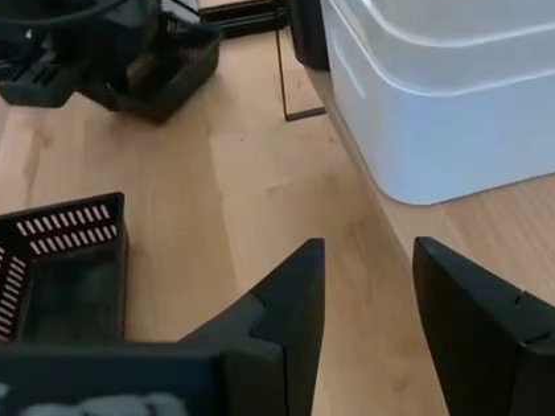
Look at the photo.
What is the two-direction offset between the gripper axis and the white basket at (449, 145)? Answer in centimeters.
4.5 to the right, 0.2 up
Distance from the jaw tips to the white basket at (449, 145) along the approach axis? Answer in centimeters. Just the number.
9.0
